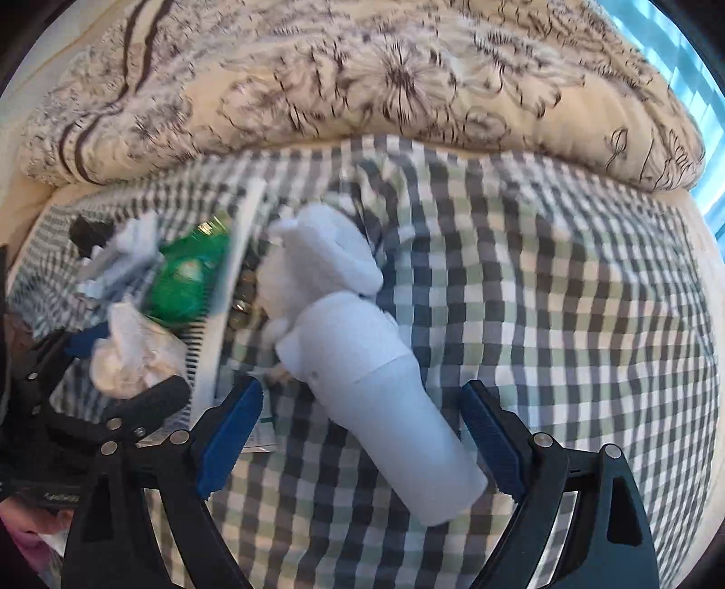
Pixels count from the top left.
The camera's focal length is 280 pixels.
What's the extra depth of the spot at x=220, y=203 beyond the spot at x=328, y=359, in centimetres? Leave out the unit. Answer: 8.4
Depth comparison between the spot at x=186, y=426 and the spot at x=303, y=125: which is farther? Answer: spot at x=303, y=125
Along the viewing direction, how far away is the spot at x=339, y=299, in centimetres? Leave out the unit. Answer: 11.0
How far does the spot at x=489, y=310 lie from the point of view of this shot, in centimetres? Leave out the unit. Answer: 12.2
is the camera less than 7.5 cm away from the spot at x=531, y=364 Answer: No.
